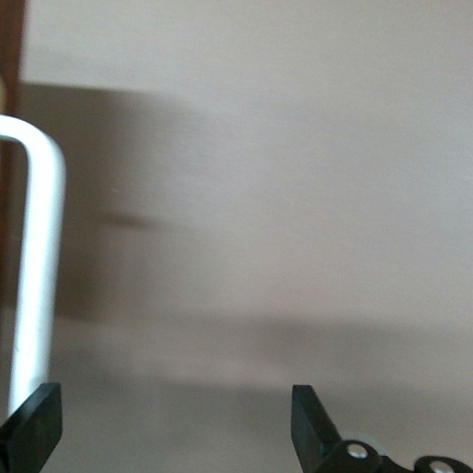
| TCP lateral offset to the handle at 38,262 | Left by 5.9 cm |
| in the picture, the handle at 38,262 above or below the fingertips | Above |
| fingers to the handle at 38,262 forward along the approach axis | 0.6 cm |
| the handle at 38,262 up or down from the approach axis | Up |
